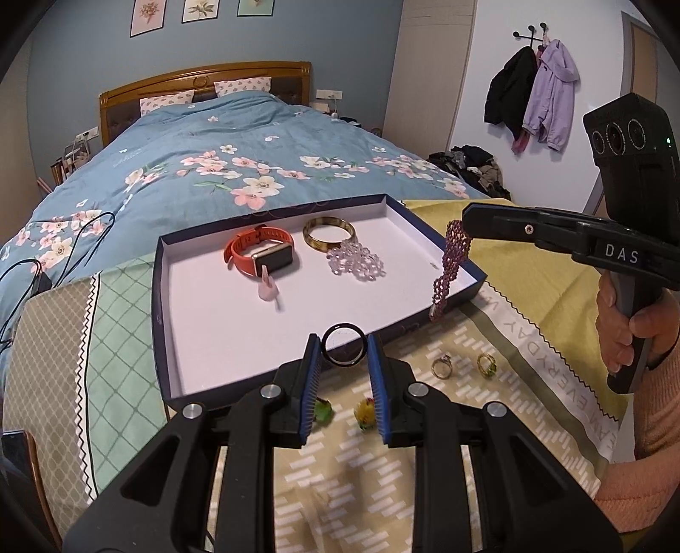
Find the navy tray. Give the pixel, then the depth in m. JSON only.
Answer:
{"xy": [158, 297], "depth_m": 0.178}

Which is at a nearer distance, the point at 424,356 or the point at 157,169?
the point at 424,356

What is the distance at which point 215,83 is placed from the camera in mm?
1408

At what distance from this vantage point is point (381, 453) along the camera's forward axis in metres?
0.140

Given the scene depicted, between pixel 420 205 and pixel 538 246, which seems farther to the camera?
pixel 420 205

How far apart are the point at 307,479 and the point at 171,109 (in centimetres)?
203.2

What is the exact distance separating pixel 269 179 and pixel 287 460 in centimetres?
57.4

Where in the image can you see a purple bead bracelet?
(450, 264)

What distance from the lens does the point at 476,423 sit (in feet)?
0.209

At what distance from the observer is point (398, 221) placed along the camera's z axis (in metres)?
0.346

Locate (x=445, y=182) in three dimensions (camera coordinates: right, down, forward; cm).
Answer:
(34.6, -31.0, 80.0)

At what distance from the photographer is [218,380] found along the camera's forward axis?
0.163m

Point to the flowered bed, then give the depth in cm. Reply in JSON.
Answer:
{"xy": [213, 162], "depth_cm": 61.1}

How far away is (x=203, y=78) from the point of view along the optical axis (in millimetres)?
1367

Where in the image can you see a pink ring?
(269, 289)

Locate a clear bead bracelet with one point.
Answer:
(355, 259)

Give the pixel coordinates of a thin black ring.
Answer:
(343, 326)

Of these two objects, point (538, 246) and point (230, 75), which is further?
point (230, 75)

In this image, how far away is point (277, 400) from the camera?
0.239ft

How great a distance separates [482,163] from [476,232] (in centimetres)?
172.0

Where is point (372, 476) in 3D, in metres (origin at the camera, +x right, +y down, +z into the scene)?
(0.018, 0.126, 0.127)

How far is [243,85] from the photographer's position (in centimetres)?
144.3

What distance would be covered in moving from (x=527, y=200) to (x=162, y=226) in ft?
6.042
